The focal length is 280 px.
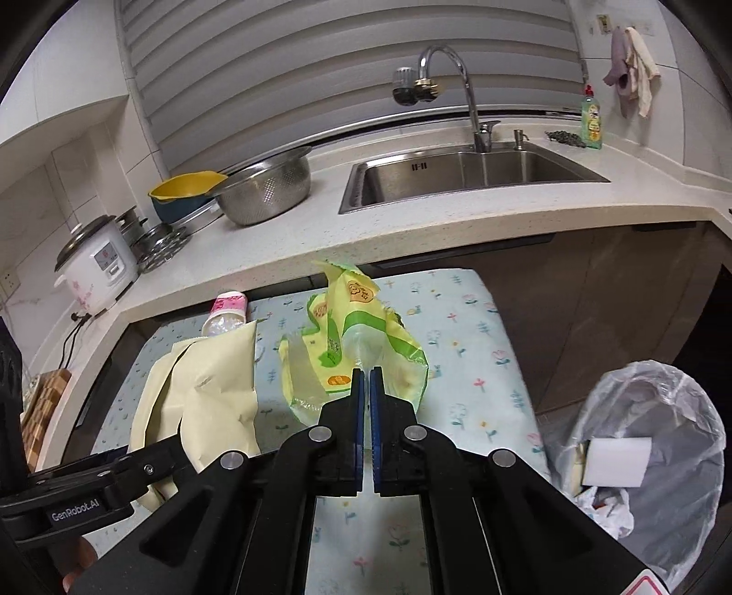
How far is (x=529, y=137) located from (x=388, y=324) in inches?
37.95

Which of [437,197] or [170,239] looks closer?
[437,197]

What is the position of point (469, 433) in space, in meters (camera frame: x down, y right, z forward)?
(0.106, 0.086, 0.213)

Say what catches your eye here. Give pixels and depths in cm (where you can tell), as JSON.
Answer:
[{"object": "lined trash bin", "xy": [650, 440]}, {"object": "yellow-green bag", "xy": [352, 339], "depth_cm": 14.2}]

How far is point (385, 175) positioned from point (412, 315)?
0.585 meters

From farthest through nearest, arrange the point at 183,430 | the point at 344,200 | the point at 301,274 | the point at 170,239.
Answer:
1. the point at 170,239
2. the point at 344,200
3. the point at 301,274
4. the point at 183,430

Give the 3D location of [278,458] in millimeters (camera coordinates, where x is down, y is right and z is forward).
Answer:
(41, -25, 68)

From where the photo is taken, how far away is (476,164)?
0.713 meters

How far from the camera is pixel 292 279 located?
430mm

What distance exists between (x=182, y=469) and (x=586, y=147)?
1103 millimetres

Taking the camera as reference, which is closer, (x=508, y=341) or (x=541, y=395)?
(x=508, y=341)

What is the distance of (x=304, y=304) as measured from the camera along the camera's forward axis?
16.49 inches

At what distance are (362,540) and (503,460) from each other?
0.175 metres

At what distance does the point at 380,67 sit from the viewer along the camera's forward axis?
0.648m

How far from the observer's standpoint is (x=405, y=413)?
9.4 cm

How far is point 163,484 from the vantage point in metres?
0.098

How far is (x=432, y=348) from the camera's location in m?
0.295

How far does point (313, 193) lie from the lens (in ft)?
2.086
